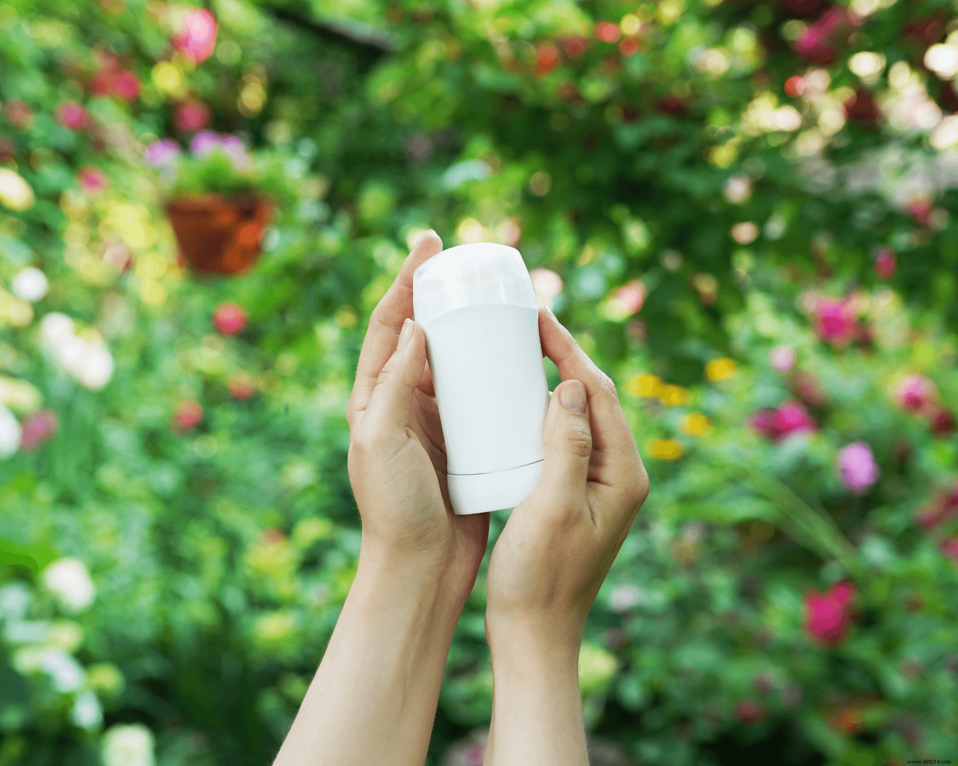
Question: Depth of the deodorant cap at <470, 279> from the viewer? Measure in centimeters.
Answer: about 48.2 cm

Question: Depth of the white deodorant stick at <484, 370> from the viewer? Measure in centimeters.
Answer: about 48.4 cm

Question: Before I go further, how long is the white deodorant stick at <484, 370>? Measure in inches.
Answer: about 4.9 in

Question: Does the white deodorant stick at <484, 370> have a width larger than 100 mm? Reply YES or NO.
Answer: NO

